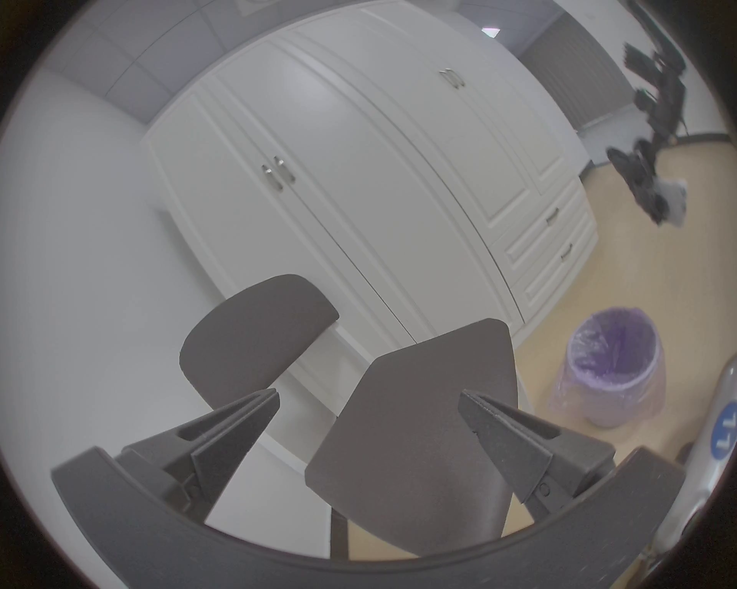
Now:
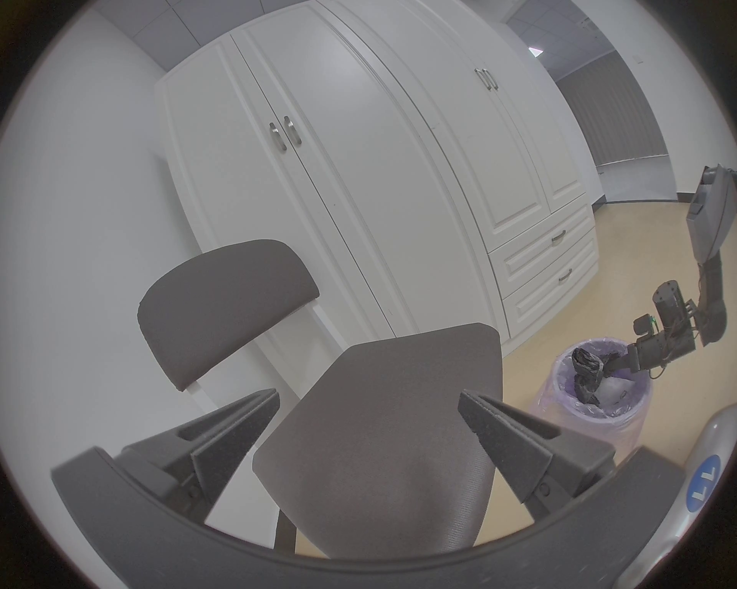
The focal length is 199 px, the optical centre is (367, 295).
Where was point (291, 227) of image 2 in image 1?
[302, 259]
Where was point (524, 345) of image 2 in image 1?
[539, 327]
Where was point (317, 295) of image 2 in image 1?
[337, 317]
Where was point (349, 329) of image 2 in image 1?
[372, 343]
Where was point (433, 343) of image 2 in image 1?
[450, 343]
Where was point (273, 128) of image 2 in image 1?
[266, 169]
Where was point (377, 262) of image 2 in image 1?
[387, 277]
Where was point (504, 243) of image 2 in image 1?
[502, 235]
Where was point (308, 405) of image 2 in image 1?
[348, 418]
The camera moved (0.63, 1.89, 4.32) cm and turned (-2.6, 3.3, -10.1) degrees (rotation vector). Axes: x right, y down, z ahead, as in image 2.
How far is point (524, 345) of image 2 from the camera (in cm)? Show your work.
Same point in image 1: (539, 327)
Lens distortion: too large to triangulate
Estimated depth ≈ 69.6 cm
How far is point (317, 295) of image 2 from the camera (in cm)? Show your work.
Same point in image 1: (337, 317)
Lens distortion: small
Without the rotation = (337, 317) rotated by (2.6, -3.3, 10.1) degrees = (323, 301)
Disparity in x = 323 - 317 = 6 px, too small to triangulate
Estimated depth ≈ 51.2 cm
